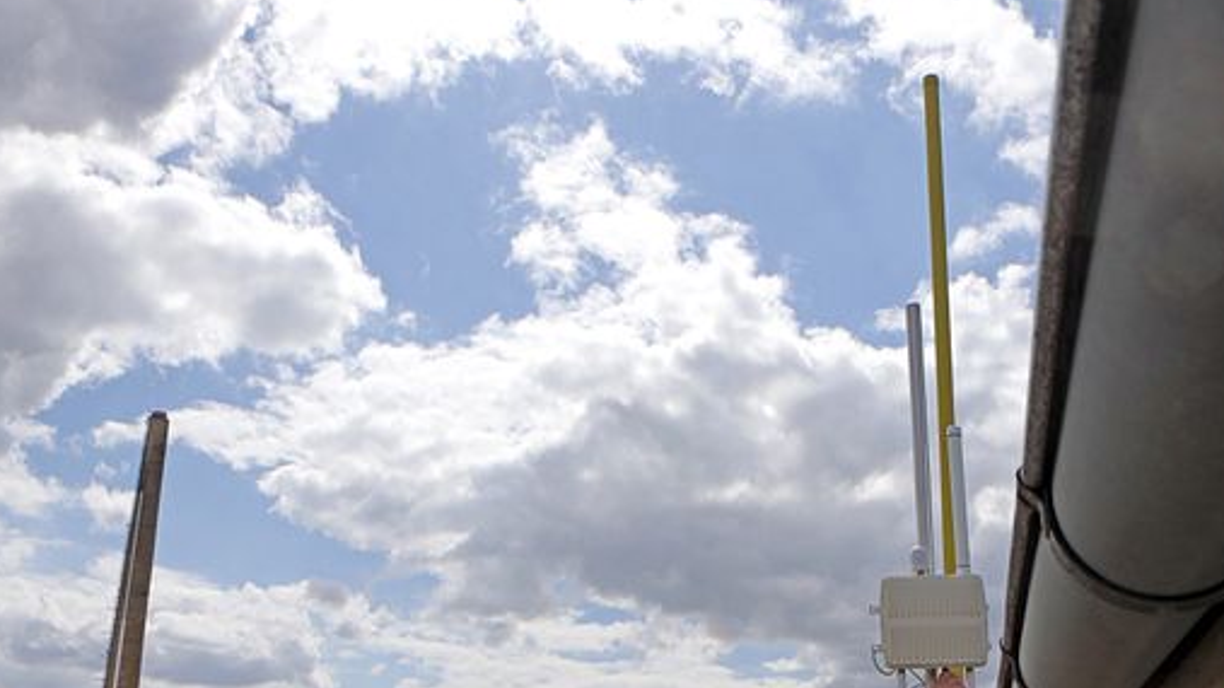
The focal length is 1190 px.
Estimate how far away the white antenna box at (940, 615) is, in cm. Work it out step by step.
Opposite edges: (879, 621), (989, 622)
True span ~ 25.0 cm
Span in pixels = sqrt((989 - 879)**2 + (622 - 621)**2) = 110 px
Depth = focal length * true span / span in pixels = 1190 * 25.0 / 110 = 270.5 cm
